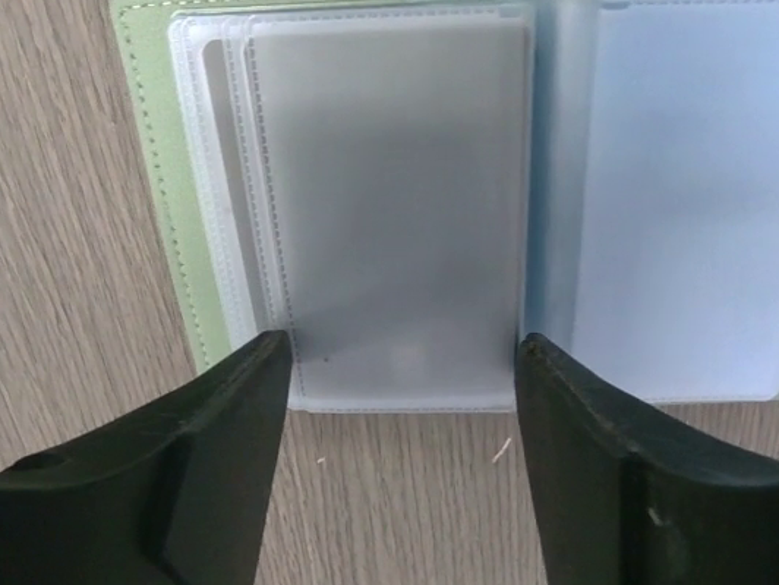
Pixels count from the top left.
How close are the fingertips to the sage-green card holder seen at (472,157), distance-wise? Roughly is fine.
5 cm

